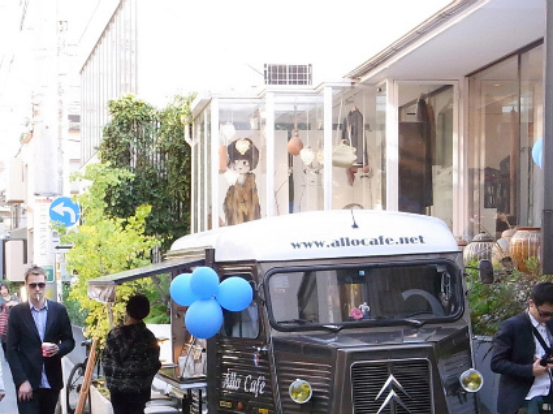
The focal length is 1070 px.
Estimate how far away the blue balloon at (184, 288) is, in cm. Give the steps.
Opposite edges: (185, 273), (186, 307)
Physical span ≈ 31.0 cm
Span in pixels = √((186 - 185)² + (307 - 273)²) = 34 px
Depth = focal length · physical span / span in pixels = 1070 · 31.0 / 34 = 975.6 cm
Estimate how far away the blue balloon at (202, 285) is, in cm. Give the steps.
Opposite edges: (204, 266), (204, 300)
Physical span ≈ 29.5 cm
Span in pixels = 300 - 266 = 34 px
Depth = focal length · physical span / span in pixels = 1070 · 29.5 / 34 = 928.4 cm
